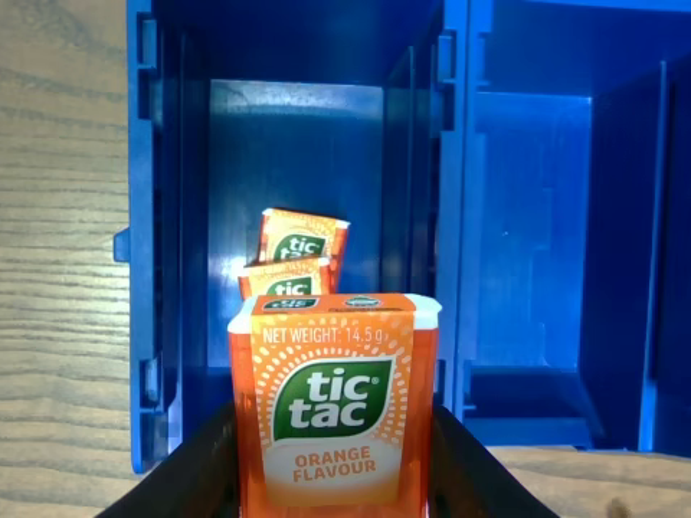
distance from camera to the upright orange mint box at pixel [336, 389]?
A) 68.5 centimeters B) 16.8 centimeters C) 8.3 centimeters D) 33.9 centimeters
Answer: C) 8.3 centimeters
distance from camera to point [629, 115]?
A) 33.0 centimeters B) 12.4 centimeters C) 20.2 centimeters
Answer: C) 20.2 centimeters
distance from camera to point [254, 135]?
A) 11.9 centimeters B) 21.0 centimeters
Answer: B) 21.0 centimeters
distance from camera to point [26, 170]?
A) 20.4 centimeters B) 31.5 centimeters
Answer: A) 20.4 centimeters
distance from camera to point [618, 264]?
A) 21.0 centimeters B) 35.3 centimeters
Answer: A) 21.0 centimeters
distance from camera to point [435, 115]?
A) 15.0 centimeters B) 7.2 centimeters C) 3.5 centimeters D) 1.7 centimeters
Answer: A) 15.0 centimeters
